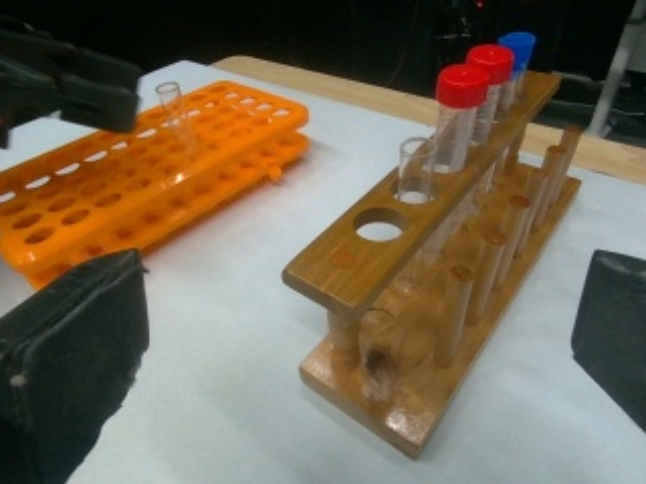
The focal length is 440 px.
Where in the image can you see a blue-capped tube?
(517, 49)

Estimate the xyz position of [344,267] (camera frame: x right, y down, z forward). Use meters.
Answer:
(0.008, 0.010, 0.170)

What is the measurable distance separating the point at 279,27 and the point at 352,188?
4.595ft

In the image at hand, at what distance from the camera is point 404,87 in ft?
5.344

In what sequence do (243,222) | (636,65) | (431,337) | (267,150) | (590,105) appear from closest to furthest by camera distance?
(431,337) → (243,222) → (267,150) → (636,65) → (590,105)

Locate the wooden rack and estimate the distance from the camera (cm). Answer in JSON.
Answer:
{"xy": [453, 251], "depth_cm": 27.3}

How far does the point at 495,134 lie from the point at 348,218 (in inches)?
4.21

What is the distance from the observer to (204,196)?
328mm

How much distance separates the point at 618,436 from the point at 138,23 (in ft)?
4.471

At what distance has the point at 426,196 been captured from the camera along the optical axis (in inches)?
7.97

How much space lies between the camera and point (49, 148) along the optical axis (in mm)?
455

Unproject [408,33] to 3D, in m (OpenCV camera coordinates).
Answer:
(0.287, -0.701, 1.471)

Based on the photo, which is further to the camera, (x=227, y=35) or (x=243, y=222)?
(x=227, y=35)

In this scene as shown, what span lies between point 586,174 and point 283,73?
0.419m

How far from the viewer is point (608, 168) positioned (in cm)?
38.8

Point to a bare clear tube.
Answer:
(412, 170)

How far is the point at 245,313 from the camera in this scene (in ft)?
0.873

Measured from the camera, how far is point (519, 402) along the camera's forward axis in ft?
0.697

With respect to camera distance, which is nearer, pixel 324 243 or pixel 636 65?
pixel 324 243

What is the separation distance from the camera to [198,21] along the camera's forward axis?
4.537 feet
